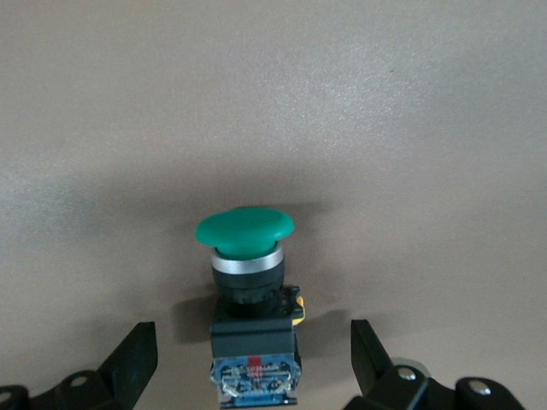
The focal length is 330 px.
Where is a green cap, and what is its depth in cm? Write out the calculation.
Position in the image: (244, 234)
Opposite edges: (196, 233), (290, 233)
Size in the image = 290 - 196 = 94 px
Actual size ≈ 3.8 cm
Depth = focal length × actual size / size in the image = 330 × 3.8 / 94 = 13.3 cm
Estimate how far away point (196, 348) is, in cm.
16.0
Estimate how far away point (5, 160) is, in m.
0.14
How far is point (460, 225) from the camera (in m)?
0.15
